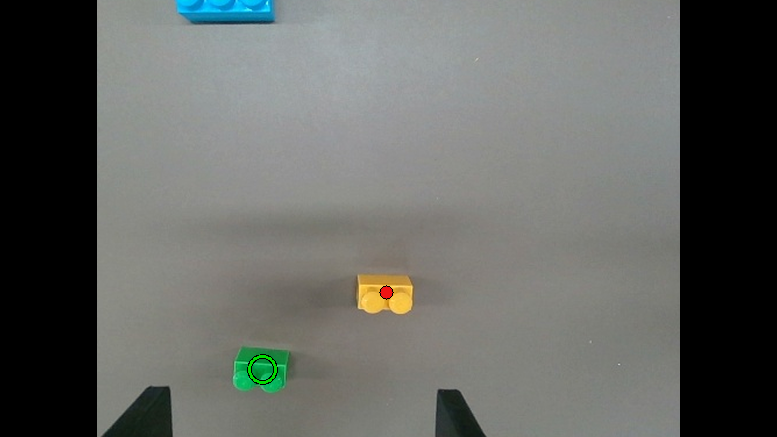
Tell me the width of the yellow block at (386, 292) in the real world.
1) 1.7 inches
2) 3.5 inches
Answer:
1) 1.7 inches
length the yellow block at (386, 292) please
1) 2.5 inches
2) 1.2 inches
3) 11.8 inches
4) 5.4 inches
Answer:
1) 2.5 inches
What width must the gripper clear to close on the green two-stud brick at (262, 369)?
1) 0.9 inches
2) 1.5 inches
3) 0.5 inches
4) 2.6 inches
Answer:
4) 2.6 inches
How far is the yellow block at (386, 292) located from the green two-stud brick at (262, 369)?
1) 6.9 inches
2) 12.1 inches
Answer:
1) 6.9 inches
